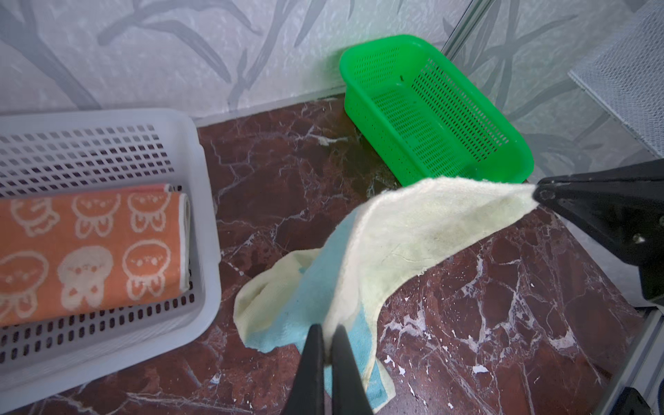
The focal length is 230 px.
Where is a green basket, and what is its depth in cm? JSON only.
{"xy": [427, 120], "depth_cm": 56.2}
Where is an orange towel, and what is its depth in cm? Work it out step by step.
Position in the image: (95, 251)
Endpoints: (87, 193), (98, 309)
Size in the image = √((98 - 87)² + (309 - 193)²) = 117 px
Physical size ≈ 13.6 cm
Distance from the camera = focal length × physical size / size in the image = 230 × 13.6 / 117 = 26.7 cm
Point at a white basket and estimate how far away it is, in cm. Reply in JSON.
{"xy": [67, 151], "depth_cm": 28.6}
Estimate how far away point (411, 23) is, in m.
0.536
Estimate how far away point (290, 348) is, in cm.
31.8
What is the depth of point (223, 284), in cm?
33.0
